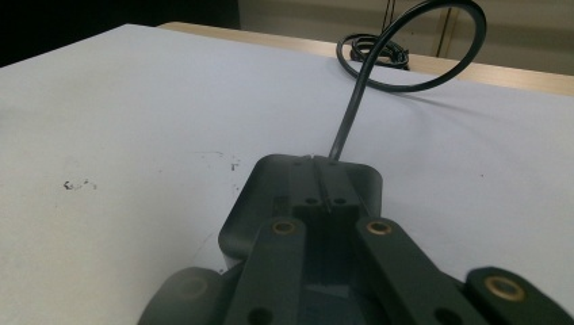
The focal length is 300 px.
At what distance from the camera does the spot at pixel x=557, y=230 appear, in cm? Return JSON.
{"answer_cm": 16.9}

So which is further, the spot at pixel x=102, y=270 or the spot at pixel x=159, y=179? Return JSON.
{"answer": "spot at pixel x=159, y=179"}

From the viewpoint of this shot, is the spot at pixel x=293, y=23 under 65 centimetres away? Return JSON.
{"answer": false}

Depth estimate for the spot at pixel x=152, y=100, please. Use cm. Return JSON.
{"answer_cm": 32.3}

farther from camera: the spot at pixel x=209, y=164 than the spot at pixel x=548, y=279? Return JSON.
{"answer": true}

